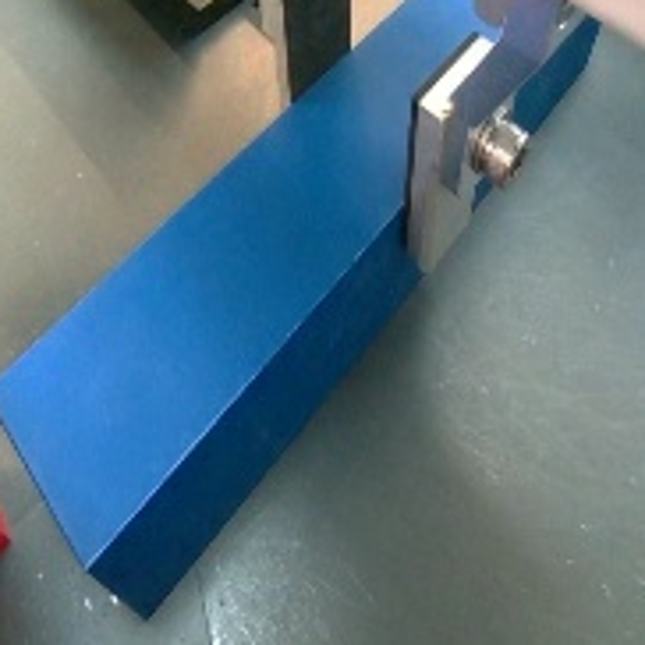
straight-line distance the surface at (512, 334) to the surface at (466, 356) (centimeters) ... 1.5
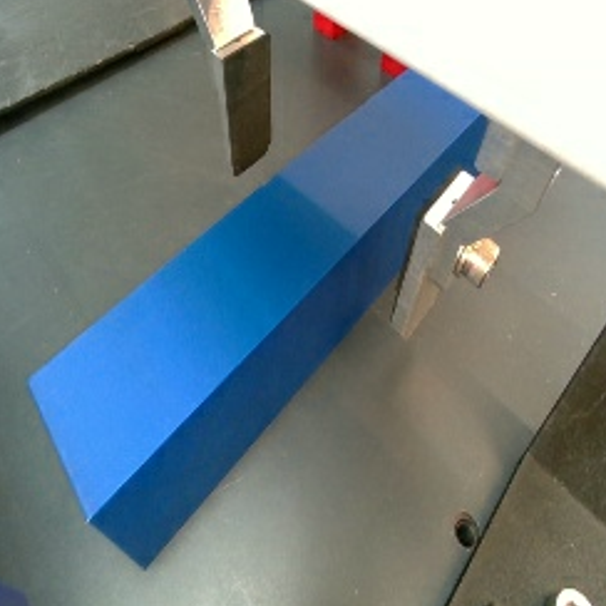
straight-line distance the surface at (185, 38) to the surface at (142, 53) (centimeters) ... 3.0
